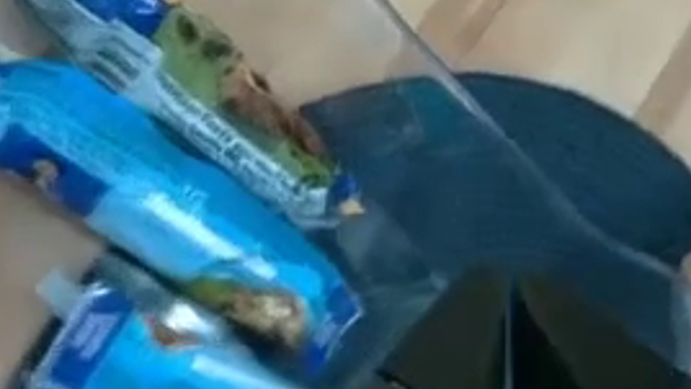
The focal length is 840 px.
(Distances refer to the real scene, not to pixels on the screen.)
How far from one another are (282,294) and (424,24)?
122 millimetres

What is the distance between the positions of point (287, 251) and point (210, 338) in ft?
0.110

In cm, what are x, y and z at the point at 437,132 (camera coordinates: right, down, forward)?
(3.5, -2.3, 31.0)

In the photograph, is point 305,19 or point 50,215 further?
point 305,19

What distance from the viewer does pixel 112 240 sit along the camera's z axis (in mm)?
243

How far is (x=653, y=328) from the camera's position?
0.341 meters

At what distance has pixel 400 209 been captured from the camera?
0.985 ft

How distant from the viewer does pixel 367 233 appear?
293 mm

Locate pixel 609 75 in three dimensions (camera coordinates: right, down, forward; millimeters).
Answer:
(115, -52, 353)

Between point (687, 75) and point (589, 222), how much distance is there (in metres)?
0.097

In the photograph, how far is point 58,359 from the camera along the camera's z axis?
239 mm

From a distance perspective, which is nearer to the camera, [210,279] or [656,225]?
[210,279]

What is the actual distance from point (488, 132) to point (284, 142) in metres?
0.098

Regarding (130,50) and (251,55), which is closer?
(130,50)

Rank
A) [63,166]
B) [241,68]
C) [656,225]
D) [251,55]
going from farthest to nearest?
1. [656,225]
2. [251,55]
3. [241,68]
4. [63,166]

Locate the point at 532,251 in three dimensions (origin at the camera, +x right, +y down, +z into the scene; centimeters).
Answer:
(7.4, 2.2, 32.5)

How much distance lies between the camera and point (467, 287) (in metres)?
0.098

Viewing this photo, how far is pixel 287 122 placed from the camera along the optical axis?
0.258 meters

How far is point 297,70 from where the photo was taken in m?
0.290

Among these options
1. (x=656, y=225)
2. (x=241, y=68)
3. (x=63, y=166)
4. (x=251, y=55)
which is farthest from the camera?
(x=656, y=225)

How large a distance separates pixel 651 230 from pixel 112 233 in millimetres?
224

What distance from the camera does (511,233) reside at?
12.66 inches

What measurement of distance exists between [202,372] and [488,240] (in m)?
0.125
